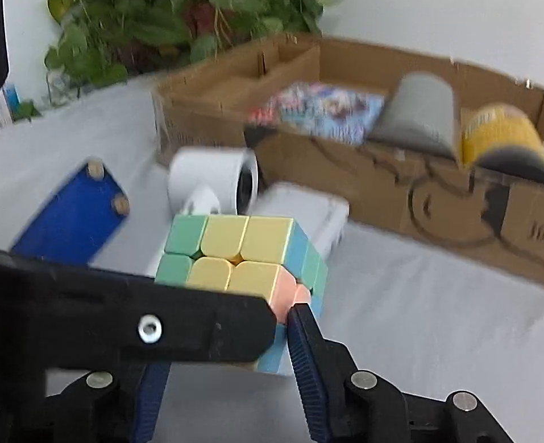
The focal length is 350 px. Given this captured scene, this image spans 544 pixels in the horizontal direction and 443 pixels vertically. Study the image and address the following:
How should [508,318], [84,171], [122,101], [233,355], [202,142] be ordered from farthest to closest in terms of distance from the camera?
[122,101] > [202,142] > [84,171] > [508,318] > [233,355]

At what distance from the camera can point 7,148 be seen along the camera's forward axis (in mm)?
409

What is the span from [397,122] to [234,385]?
19.6 centimetres

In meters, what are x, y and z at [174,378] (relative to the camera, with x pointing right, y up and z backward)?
(-0.052, -0.087, -0.173)

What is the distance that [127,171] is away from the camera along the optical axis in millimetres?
342

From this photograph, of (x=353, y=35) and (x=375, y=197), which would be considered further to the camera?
(x=353, y=35)

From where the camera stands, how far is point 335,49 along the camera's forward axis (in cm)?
52.6

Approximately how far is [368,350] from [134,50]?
70.4cm

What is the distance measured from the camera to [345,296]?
0.720ft

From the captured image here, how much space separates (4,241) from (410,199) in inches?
13.75

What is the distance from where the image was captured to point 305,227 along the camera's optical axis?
0.23 meters

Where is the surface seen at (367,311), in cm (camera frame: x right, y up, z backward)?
(6.1, -5.5, -21.0)

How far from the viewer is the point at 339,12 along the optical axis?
2.014 feet

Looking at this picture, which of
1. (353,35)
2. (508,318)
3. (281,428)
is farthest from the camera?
(353,35)

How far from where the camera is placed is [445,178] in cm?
22.0

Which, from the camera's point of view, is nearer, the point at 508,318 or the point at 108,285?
the point at 108,285

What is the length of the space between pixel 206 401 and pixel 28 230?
170 millimetres

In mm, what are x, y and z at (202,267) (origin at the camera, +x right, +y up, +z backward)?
(-27, -18, -135)

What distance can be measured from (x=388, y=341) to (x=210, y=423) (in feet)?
0.36

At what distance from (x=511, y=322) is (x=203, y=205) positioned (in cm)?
22.9

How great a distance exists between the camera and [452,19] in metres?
0.52

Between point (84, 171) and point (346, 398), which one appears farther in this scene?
point (84, 171)

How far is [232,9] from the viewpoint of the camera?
0.46 metres
